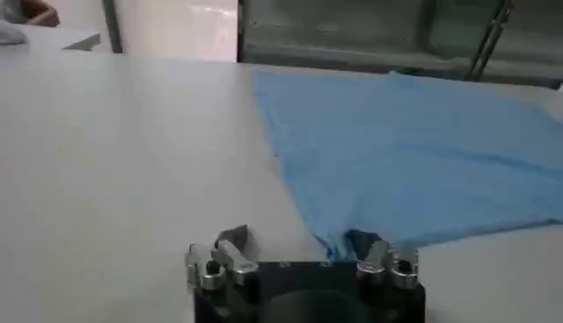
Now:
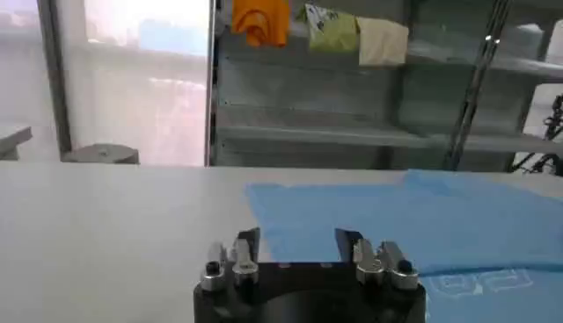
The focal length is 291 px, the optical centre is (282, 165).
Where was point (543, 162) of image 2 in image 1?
out of view
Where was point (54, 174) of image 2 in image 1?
[121, 60]
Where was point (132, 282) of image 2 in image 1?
[172, 108]
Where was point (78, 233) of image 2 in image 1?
[141, 88]
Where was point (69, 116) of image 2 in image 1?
[120, 35]
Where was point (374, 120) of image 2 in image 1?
[401, 43]
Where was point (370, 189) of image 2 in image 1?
[350, 83]
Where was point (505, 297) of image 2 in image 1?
[404, 137]
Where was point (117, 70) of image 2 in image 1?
out of view
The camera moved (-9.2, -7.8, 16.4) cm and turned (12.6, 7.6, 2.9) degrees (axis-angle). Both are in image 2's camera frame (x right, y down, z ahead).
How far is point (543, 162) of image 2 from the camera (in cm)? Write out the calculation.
In image 1: out of view, so can't triangulate
Estimated depth ≈ 196.6 cm
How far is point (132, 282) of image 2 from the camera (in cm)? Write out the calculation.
In image 1: (172, 108)
Lens distortion: small
Corrected for the turn = (172, 108) rotated by (-12.6, -7.6, -2.9) degrees = (126, 178)
Disparity in y = 178 - 282 = -104 px
Pixels from centre = 178 - 165 = 13 px
Depth = (focal length · move down - pixels from centre · move ahead) / disparity = (291 · (-7.8) - 13 · 16.4) / (-104) = (-2269.8 - 213.2) / (-104) = -2483 / (-104) = 23.9 cm
